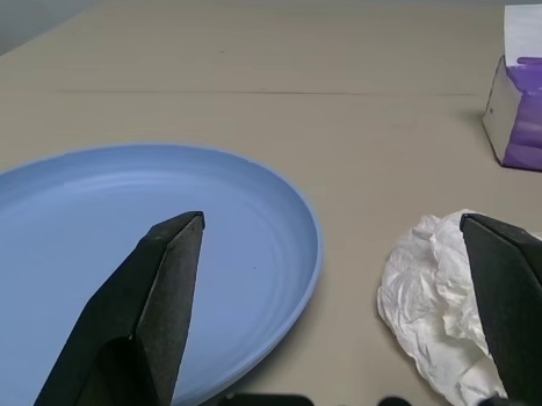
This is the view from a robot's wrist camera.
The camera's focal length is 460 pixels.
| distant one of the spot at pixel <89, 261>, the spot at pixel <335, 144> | The spot at pixel <335, 144> |
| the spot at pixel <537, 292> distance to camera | 3.2 inches |
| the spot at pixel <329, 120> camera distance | 15.4 inches |
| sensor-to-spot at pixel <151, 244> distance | 3.8 inches |
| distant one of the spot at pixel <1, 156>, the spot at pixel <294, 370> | The spot at pixel <1, 156> |
